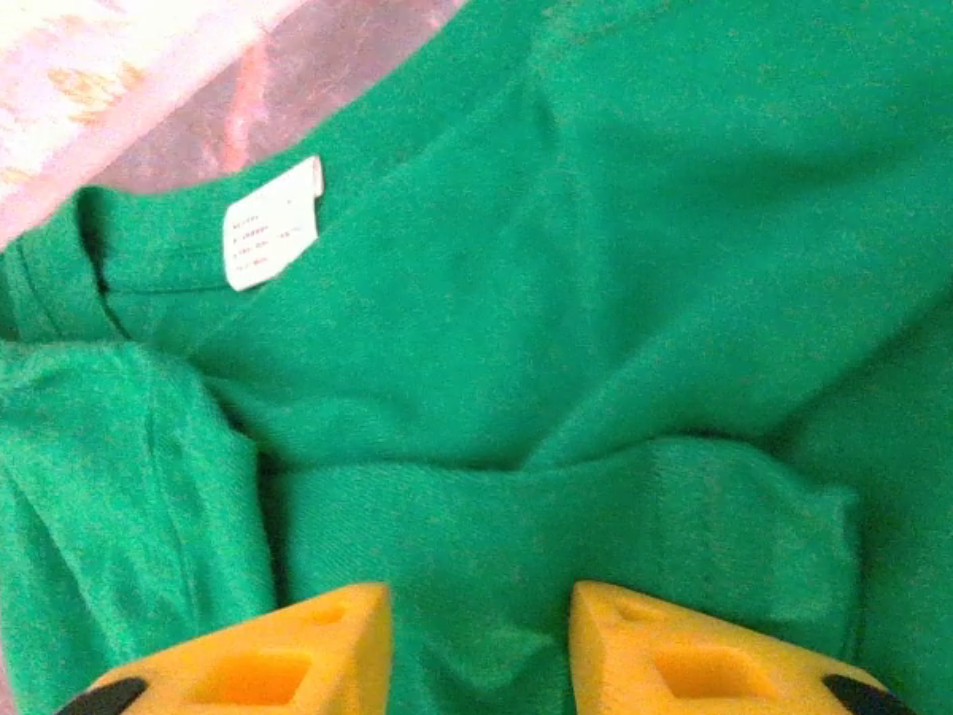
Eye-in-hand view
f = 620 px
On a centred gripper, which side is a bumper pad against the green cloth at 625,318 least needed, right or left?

left

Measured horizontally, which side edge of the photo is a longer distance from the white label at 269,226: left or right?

right

